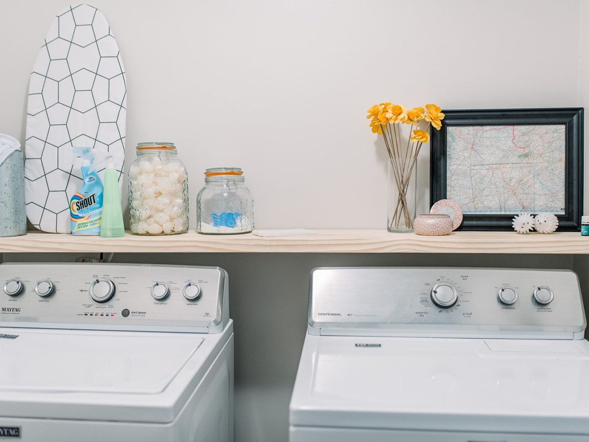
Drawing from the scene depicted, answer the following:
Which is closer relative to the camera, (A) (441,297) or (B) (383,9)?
(A) (441,297)

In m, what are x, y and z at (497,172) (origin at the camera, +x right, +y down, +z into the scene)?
(0.63, -0.15, 1.52)

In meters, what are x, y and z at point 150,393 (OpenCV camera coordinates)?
(-0.29, 0.35, 0.99)

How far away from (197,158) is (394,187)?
67cm

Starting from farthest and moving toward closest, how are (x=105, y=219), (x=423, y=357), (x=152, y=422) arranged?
(x=105, y=219)
(x=423, y=357)
(x=152, y=422)

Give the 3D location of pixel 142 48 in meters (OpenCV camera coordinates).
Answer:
(-0.52, -0.59, 1.67)

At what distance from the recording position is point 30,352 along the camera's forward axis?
124 cm

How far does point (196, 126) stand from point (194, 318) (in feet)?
2.21

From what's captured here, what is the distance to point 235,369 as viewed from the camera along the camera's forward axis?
173cm

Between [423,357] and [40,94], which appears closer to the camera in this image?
[423,357]

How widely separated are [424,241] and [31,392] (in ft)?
3.31

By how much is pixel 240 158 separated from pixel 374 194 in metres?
0.47

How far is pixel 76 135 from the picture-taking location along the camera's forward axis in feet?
5.35

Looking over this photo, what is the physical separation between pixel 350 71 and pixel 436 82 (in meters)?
0.28

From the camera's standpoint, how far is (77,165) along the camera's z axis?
1626 millimetres

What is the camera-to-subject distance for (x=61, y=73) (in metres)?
1.64

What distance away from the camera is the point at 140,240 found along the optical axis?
1406 millimetres

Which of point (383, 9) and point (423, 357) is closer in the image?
point (423, 357)

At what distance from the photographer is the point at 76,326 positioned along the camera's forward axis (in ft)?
4.57

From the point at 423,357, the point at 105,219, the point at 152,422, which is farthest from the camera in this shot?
the point at 105,219

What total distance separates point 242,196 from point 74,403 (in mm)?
773

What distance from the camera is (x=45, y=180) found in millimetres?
1634

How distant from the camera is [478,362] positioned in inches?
45.5
